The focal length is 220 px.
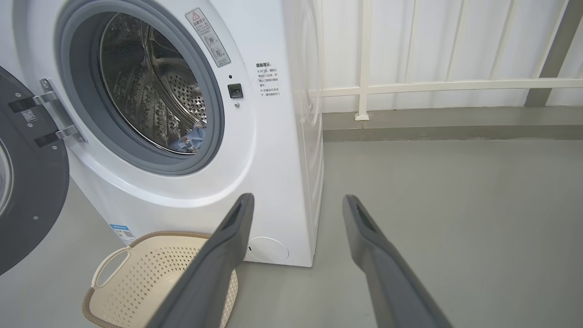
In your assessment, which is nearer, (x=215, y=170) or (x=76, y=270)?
(x=215, y=170)

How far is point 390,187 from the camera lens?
2.459ft

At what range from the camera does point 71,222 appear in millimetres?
805

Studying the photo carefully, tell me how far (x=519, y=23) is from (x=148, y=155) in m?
1.39

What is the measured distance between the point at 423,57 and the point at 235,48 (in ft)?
3.25

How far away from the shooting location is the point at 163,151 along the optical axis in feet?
1.67

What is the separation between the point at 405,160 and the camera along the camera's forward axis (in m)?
0.86

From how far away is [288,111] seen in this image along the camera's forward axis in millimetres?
330

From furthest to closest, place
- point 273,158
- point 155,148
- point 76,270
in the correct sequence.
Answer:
point 76,270 > point 155,148 > point 273,158

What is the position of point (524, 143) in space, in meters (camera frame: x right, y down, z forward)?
(0.936, -0.087, 0.844)

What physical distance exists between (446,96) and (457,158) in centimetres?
39.5

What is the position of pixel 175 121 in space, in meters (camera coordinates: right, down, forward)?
(-0.361, -0.134, 0.691)

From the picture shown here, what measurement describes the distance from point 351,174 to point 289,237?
1.456 feet

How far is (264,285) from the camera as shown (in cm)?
52.1

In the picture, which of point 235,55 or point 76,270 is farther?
point 76,270

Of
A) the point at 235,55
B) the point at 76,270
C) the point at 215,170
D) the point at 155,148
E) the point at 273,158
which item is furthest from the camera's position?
the point at 76,270

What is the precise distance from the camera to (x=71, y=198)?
0.92m

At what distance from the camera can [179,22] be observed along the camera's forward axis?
0.30m

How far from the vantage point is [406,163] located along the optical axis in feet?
2.79

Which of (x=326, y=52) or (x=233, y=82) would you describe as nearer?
(x=233, y=82)

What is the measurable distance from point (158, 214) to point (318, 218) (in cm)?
41.3

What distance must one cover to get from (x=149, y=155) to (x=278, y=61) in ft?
1.20

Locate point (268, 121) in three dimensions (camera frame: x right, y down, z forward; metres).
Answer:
(-0.034, -0.066, 0.345)
